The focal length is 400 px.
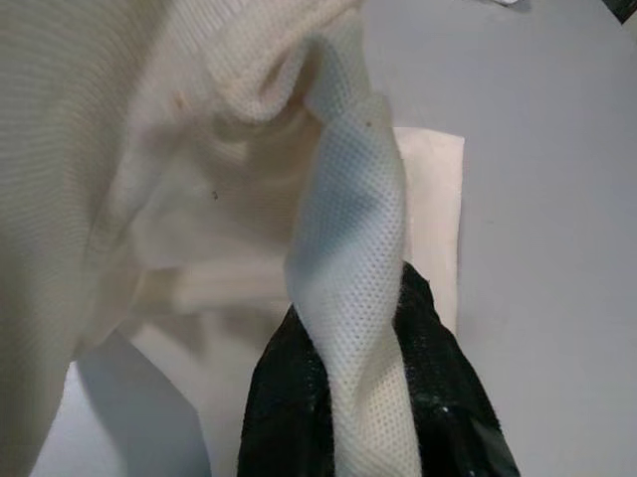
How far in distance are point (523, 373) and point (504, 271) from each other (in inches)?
2.66

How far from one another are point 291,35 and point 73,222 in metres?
0.055

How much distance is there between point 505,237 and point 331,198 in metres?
0.257

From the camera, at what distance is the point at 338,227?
2.43 inches

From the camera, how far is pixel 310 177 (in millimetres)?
65

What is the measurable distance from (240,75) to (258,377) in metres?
0.051

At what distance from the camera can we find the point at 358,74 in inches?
2.41

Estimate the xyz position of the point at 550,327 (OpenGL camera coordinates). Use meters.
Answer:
(0.145, -0.059, -0.248)

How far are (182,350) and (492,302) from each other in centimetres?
18.2

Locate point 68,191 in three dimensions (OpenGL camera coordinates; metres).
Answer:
(-0.046, 0.008, -0.072)

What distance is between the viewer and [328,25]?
0.061 metres

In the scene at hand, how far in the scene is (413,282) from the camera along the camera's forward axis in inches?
3.01

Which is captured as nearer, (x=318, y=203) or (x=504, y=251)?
(x=318, y=203)

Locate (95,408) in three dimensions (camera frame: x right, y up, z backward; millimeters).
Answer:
(-92, -72, -162)

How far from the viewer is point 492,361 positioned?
0.223 meters

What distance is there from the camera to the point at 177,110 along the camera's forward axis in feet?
0.236

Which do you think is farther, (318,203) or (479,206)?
(479,206)

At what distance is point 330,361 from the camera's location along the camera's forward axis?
0.059 meters

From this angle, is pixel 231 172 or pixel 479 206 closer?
pixel 231 172

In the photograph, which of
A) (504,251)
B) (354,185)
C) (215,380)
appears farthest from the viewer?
(504,251)

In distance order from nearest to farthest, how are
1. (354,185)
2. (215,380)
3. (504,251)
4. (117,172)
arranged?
(354,185)
(117,172)
(215,380)
(504,251)

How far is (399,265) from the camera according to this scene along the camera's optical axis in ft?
0.200
